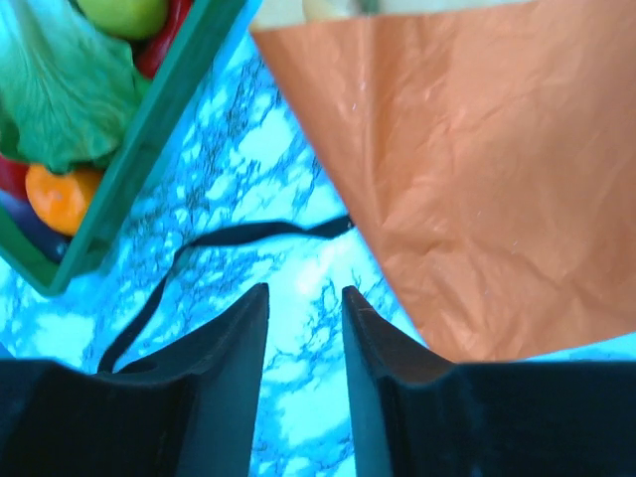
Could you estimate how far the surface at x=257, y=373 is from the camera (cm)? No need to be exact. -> 12 cm
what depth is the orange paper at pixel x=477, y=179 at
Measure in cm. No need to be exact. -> 30 cm
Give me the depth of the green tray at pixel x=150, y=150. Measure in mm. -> 382 mm
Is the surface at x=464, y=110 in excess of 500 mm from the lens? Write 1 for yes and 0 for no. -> 0
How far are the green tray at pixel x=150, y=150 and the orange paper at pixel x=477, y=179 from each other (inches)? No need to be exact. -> 12 in
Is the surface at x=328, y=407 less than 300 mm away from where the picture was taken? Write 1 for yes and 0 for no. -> 0
